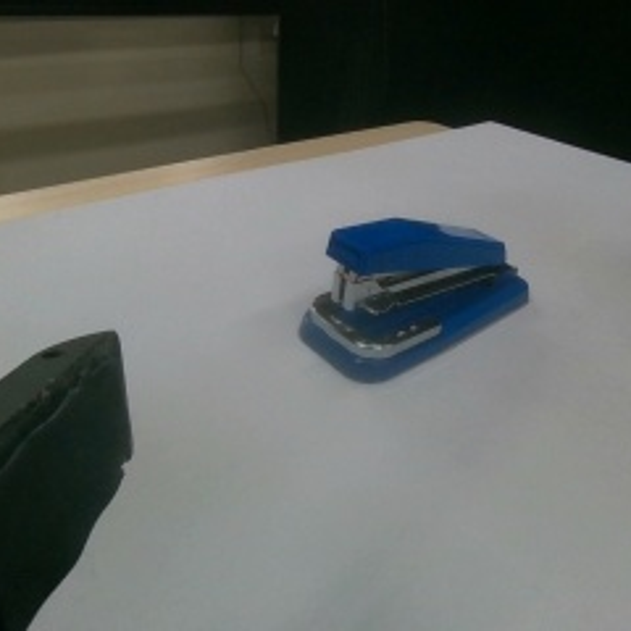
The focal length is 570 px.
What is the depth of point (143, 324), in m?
0.28
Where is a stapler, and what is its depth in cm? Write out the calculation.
Location: (427, 282)
Opposite edges: (302, 339), (486, 236)
Span in the image = √((486 - 302)² + (339 - 236)²) = 211 px
True span ≈ 10.9 cm
Depth = focal length × true span / span in the image = 570 × 10.9 / 211 = 29.4 cm
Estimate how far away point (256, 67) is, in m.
1.74
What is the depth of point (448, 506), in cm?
20.5
